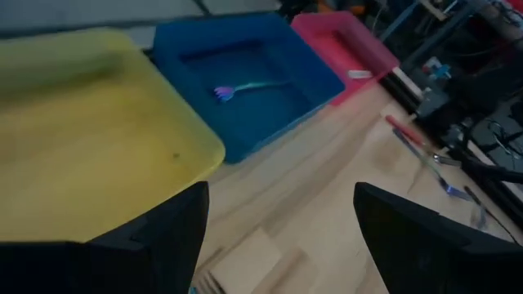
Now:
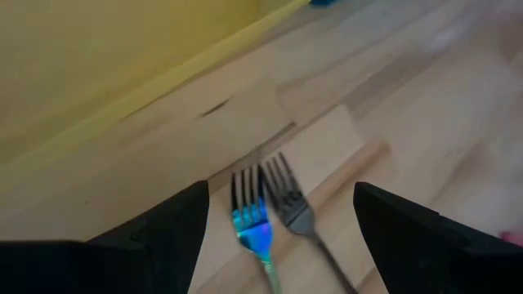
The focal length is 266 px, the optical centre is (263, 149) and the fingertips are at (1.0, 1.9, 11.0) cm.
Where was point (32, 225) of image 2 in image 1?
out of view
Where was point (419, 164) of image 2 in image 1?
[335, 264]
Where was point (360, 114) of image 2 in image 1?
[275, 232]
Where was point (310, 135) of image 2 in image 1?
[237, 255]
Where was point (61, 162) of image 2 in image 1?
out of view
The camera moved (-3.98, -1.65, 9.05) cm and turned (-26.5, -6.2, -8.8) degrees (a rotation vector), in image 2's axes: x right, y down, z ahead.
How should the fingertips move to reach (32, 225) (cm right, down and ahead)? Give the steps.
In image 1: out of view, so can't triangulate
Estimated depth ≈ 13.4 cm
Right of the camera ≈ -11.8 cm
Down from the camera ≈ 3.9 cm
Offset = (right, down, depth) − fingertips = (-11.8, 3.9, 13.4) − (1.0, 1.9, 11.0) = (-12.8, 2.0, 2.4) cm
Between the fingers? no
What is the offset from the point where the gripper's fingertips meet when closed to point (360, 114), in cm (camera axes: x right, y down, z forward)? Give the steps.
In image 1: (275, 232)
Lens distortion: small
Corrected for the turn = (275, 232) rotated by (26.5, 6.2, 8.8) degrees = (300, 110)
Shift in x = 300 − 360 = -60 px
Pixels from centre = 300 − 263 = 37 px
Depth = (focal length × move right − pixels from centre × move ahead) ÷ shift = (266 × (-3.98) − 37 × 9.05) ÷ (-60) = (-1058.68 − 334.85) ÷ (-60) = -1393.53 ÷ (-60) = 23.2 cm
Right of the camera = (x − centre x) × depth ÷ focal length = (360 − 263) × 23.2 ÷ 266 = 8.5 cm
Down from the camera = (y − centre y) × depth ÷ focal length = (114 − 149) × 23.2 ÷ 266 = -3.1 cm
Offset = (right, down, depth) − fingertips = (8.5, -3.1, 23.2) − (1.0, 1.9, 11.0) = (7.5, -5.0, 12.2) cm
Between the fingers? no
